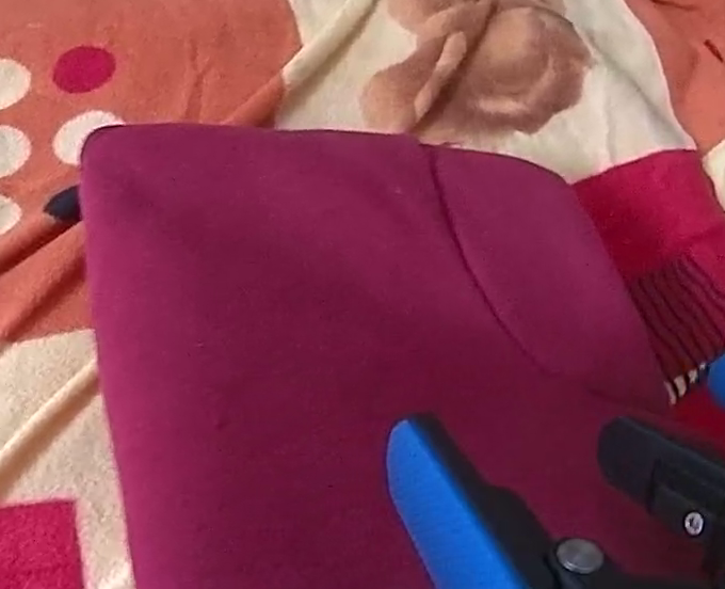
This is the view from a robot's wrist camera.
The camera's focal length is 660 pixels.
(1) What distance is there between the spot at pixel (598, 63) and the spot at pixel (629, 560)?
A. 57.6 cm
B. 29.8 cm
C. 111.2 cm
D. 214.7 cm
Solution: B
(2) Let me know the depth of the spot at pixel (55, 508).
A. 20.6 cm
B. 9.4 cm
Solution: A
(3) What's the z-distance of the spot at pixel (629, 560) from the camera?
A. 6.5 cm
B. 10.3 cm
C. 16.4 cm
Solution: C
(4) What is the true 3D distance from the spot at pixel (193, 74) to the spot at pixel (651, 173)?
A. 26.0 cm
B. 12.2 cm
C. 2.7 cm
D. 5.7 cm
Solution: A
(5) dist the spot at pixel (598, 423) to the spot at pixel (20, 267)?
A. 12.2 cm
B. 23.8 cm
C. 6.3 cm
Solution: B
(6) Of the spot at pixel (193, 74) and the spot at pixel (598, 63), which is a longer way from the camera?
A. the spot at pixel (193, 74)
B. the spot at pixel (598, 63)
Solution: B
(7) I need to know which of the spot at pixel (20, 267) and the spot at pixel (598, 423) is farther from the camera.
A. the spot at pixel (598, 423)
B. the spot at pixel (20, 267)
Solution: B
